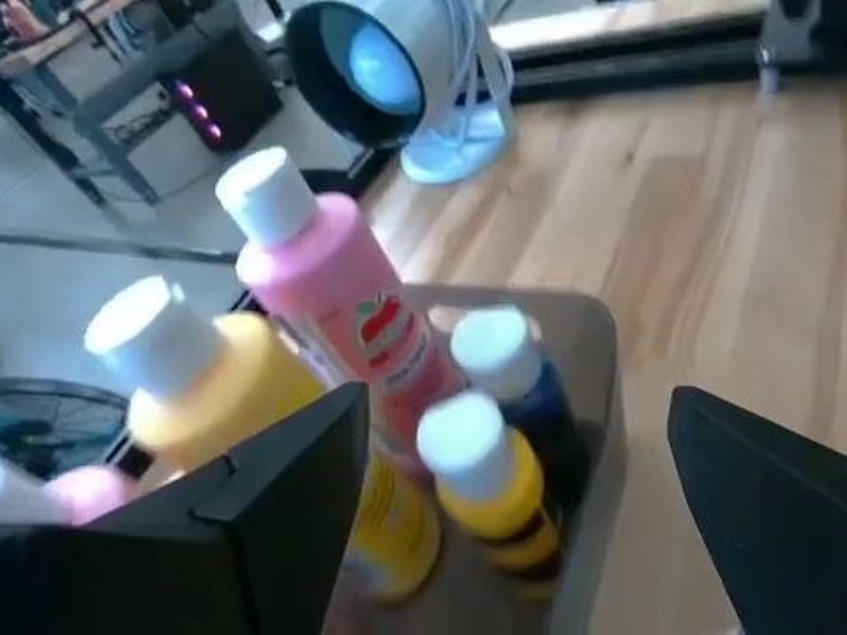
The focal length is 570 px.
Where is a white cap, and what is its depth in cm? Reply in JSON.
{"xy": [265, 194], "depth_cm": 18.6}
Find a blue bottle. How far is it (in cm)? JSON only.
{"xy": [505, 362], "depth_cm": 18.6}
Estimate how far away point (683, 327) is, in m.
0.295
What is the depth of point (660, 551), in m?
0.227
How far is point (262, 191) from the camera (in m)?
0.185
